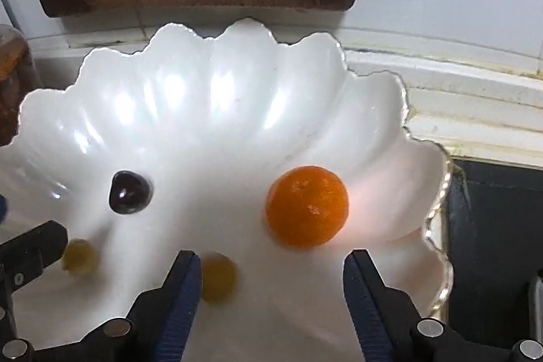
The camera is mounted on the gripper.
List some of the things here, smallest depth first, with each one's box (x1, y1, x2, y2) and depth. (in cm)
1. orange fruit: [265, 166, 349, 248], 18.4 cm
2. dark purple grape: [109, 171, 152, 215], 21.6 cm

